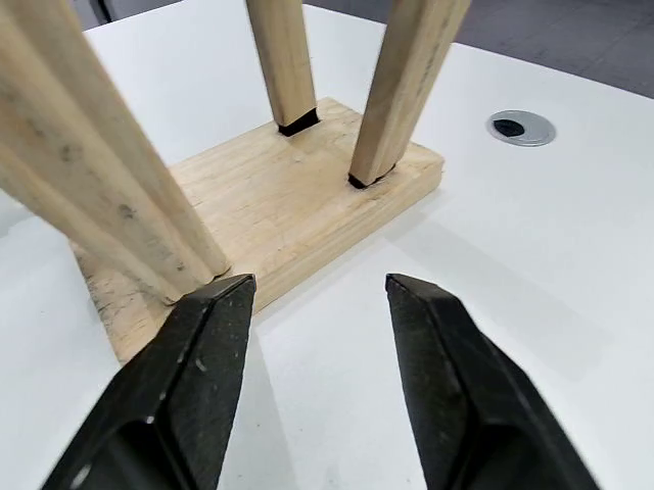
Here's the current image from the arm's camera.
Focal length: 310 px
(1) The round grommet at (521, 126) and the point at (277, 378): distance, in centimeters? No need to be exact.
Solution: Around 28 centimeters.
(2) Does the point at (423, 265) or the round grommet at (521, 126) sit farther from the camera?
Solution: The round grommet at (521, 126).
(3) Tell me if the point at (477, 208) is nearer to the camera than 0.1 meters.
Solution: No.
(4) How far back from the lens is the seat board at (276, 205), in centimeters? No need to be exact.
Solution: Around 20 centimeters.
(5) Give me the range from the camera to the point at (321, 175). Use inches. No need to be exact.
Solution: Around 8 inches.
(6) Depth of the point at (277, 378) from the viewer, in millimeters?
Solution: Around 155 millimeters.
